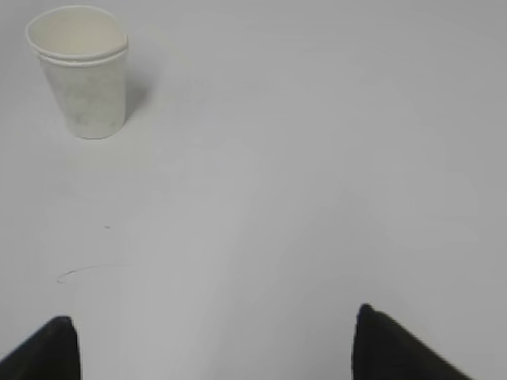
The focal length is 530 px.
Are my finger tips less than 300 mm off from the cup near [77, 42]?
Answer: no
